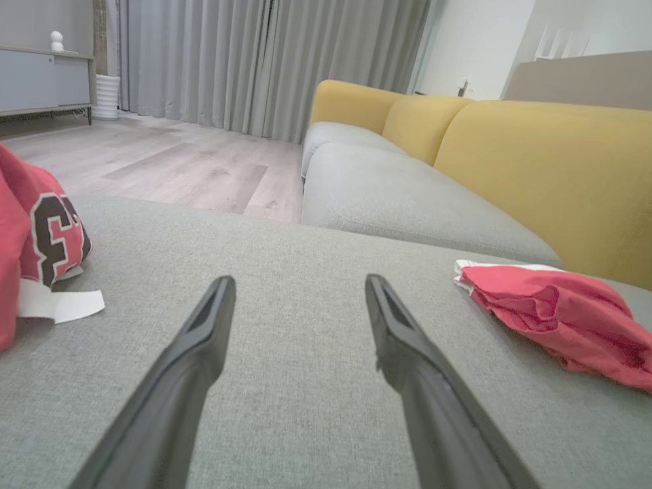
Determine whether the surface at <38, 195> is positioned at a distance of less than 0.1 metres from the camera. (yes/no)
No

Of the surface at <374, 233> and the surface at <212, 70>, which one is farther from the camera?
The surface at <212, 70>

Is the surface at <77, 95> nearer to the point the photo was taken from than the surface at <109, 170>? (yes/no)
No

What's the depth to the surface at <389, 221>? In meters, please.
0.720 metres

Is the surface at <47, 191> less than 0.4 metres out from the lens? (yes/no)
Yes

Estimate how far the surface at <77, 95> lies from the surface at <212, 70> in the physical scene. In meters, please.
1.472 metres

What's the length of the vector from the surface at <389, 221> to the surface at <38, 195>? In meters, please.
0.609 metres

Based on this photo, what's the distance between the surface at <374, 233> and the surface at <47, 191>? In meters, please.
0.567 metres

